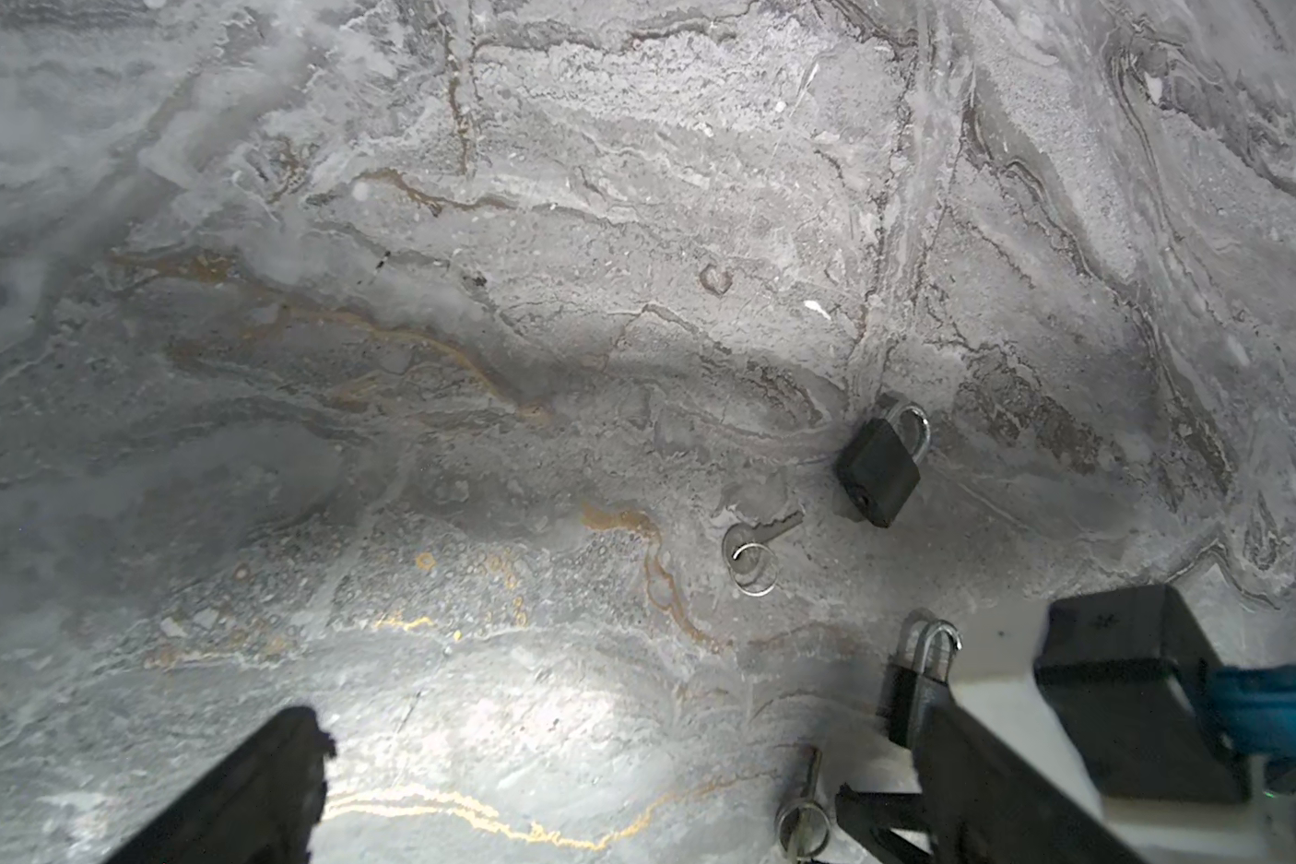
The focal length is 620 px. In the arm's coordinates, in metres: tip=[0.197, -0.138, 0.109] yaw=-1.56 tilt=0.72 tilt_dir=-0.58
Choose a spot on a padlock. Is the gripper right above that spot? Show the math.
Padlock: pixel (875, 466)
Where the gripper would land: (467, 616)
Error right in the image ~ 0.158 m
Error up in the image ~ 0.040 m
Image right, in the arm's axes = (cos(yaw), sin(yaw)) = (cos(-1.56), sin(-1.56)) = (0.011, -1.000)
Image up, in the arm's axes = (-sin(yaw), cos(yaw)) = (1.000, 0.011)
Move = error right * image right + error up * image up = 0.158 * (0.011, -1.000) + 0.040 * (1.000, 0.011) = (0.042, -0.158) m
Goal = tip + move = (0.197, -0.138) + (0.042, -0.158) = (0.239, -0.296) m
Distance to move = sqrt(0.042**2 + (-0.158)**2) = 0.163 m
Lined up (within 0.02 m)? 0.163 >= 0.02, so no
